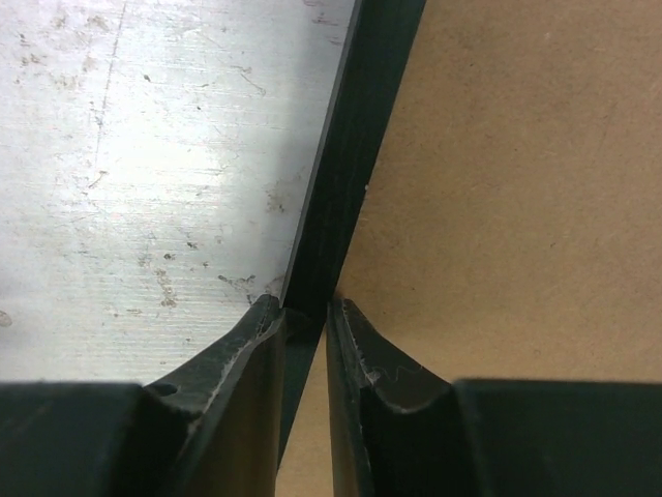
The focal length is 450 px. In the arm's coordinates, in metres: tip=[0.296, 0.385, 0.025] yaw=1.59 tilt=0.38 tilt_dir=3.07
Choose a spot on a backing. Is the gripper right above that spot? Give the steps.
Backing: at (582, 185)
Spot straight below the gripper: (305, 302)
Error right in the picture ~ 0.088 m
Error up in the picture ~ 0.037 m
Picture right, in the arm's axes = (cos(yaw), sin(yaw)) = (cos(1.59), sin(1.59)) = (-0.019, 1.000)
Picture up, in the arm's axes = (-sin(yaw), cos(yaw)) = (-1.000, -0.019)
Move = error right * picture right + error up * picture up = 0.088 * (-0.019, 1.000) + 0.037 * (-1.000, -0.019) = (-0.039, 0.087) m
Goal = tip + move = (0.296, 0.385) + (-0.039, 0.087) = (0.257, 0.472) m
Distance to move = sqrt((-0.039)**2 + 0.087**2) = 0.095 m
Lined up (within 0.02 m)? 0.095 >= 0.02, so no
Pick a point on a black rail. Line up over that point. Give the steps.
Black rail: at (365, 125)
Spot straight below the gripper: (305, 302)
Error right in the picture ~ 0.017 m
Error up in the picture ~ 0.059 m
Picture right, in the arm's axes = (cos(yaw), sin(yaw)) = (cos(1.59), sin(1.59)) = (-0.019, 1.000)
Picture up, in the arm's axes = (-sin(yaw), cos(yaw)) = (-1.000, -0.019)
Move = error right * picture right + error up * picture up = 0.017 * (-0.019, 1.000) + 0.059 * (-1.000, -0.019) = (-0.059, 0.016) m
Goal = tip + move = (0.296, 0.385) + (-0.059, 0.016) = (0.237, 0.401) m
Distance to move = sqrt((-0.059)**2 + 0.016**2) = 0.061 m
Lined up already (within 0.02 m)? 0.061 >= 0.02, so no
